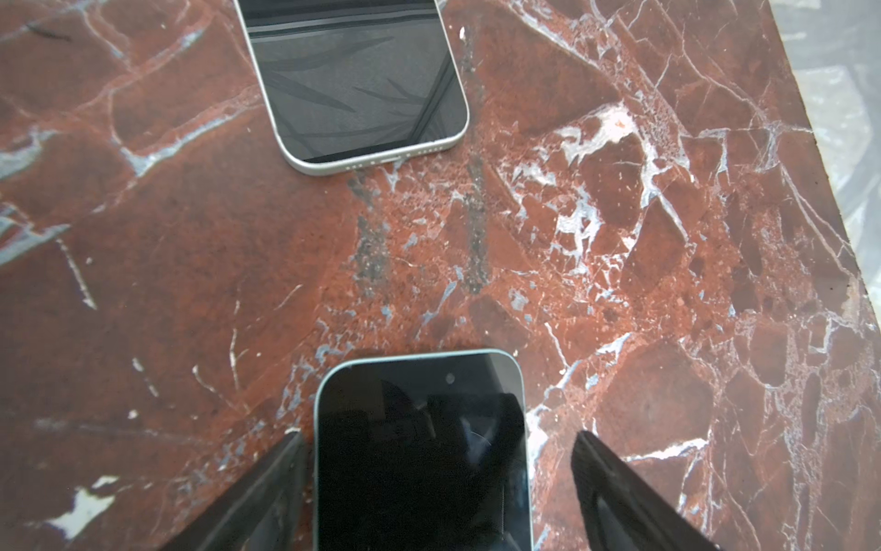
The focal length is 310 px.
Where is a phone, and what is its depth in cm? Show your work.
Location: (422, 452)
Opposite edges: (315, 450), (525, 450)
Apparent size = 525 - 315 = 210 px
Actual size ≈ 7.3 cm
Depth = focal length · actual size / apparent size = 310 · 7.3 / 210 = 10.8 cm
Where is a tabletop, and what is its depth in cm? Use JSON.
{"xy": [142, 287], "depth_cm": 9.1}
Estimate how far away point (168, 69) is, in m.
0.099
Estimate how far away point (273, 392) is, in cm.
9.8
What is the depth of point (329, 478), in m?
0.094
